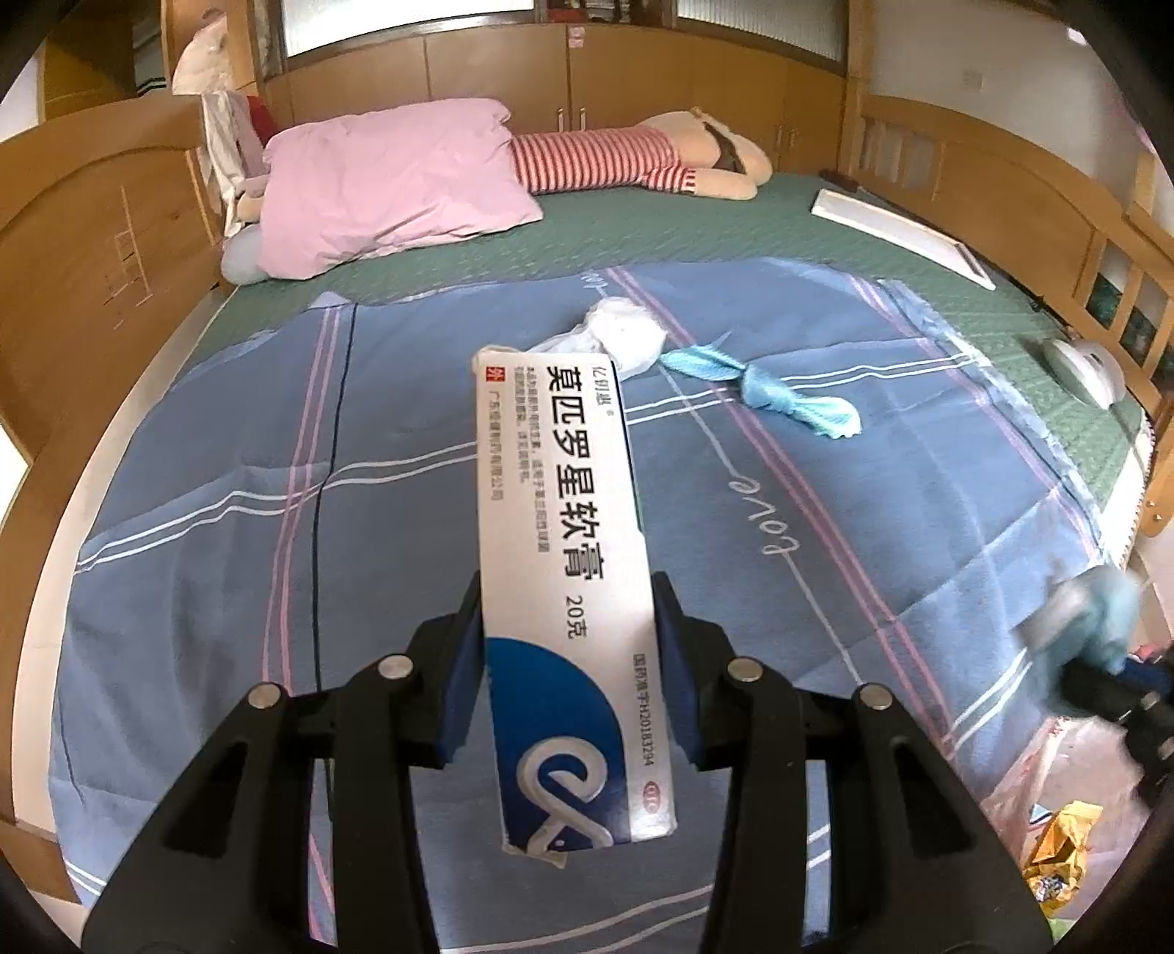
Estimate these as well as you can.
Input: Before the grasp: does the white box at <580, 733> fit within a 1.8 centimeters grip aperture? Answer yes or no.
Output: No.
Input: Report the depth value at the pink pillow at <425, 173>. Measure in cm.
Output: Around 61.5 centimeters.
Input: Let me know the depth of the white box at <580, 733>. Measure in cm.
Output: Around 8.7 centimeters.
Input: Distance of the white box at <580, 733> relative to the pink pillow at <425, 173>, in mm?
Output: Around 810 millimeters.
